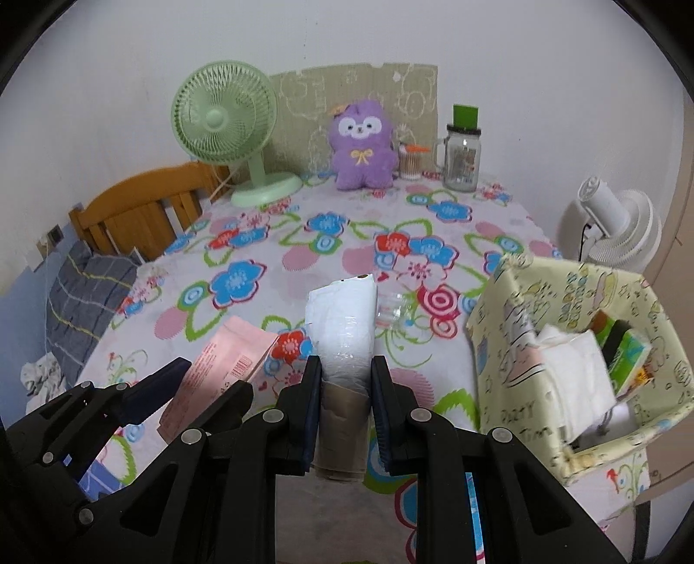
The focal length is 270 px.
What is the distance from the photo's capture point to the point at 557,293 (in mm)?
174

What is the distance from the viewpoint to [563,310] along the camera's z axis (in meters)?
0.18

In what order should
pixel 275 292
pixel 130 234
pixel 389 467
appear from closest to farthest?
pixel 389 467, pixel 275 292, pixel 130 234

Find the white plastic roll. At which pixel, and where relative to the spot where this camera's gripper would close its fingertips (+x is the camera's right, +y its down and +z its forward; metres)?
(343, 326), offset (-0.002, -0.024, -0.012)

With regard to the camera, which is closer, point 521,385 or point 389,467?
point 389,467

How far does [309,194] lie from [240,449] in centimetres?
53.5

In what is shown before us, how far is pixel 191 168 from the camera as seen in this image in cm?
59.8

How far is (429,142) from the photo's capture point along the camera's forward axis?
1.801 ft

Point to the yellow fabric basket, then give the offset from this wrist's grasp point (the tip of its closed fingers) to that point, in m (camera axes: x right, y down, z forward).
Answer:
[512, 347], offset (0.098, -0.007, 0.006)

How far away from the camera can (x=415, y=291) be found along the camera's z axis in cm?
29.2

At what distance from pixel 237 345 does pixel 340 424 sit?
7.6 cm

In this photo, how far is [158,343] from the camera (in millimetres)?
271

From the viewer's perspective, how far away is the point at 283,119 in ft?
1.78

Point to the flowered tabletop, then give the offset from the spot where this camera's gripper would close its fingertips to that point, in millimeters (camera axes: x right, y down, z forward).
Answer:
[356, 226], offset (17, -148, 281)

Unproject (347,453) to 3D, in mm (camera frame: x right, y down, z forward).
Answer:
(1, 63, 95)

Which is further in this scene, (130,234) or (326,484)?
(130,234)

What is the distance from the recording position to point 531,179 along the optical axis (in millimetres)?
549

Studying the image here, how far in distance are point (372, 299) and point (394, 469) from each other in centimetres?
7.8

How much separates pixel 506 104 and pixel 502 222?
1.175 feet

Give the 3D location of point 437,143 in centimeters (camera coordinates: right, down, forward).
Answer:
(22.6, -37.6, 54.7)
